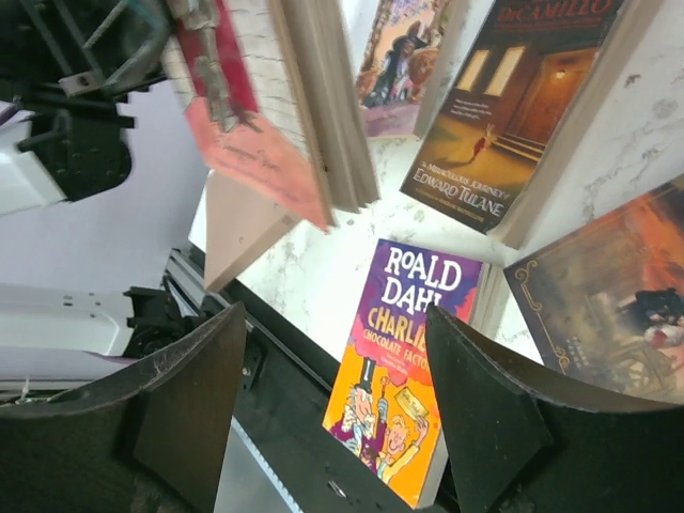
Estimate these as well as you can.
If the purple-covered book at (398, 53) were pushed toward the left edge of the photo, would it get horizontally farther from the brown Edward Tulane book at (502, 118)?
[A] no [B] yes
Answer: [B] yes
If the photo were rotated 90 degrees counterclockwise, would the brown Edward Tulane book at (502, 118) appear above or below the purple-covered book at (398, 53)?
[A] below [B] above
Answer: [B] above
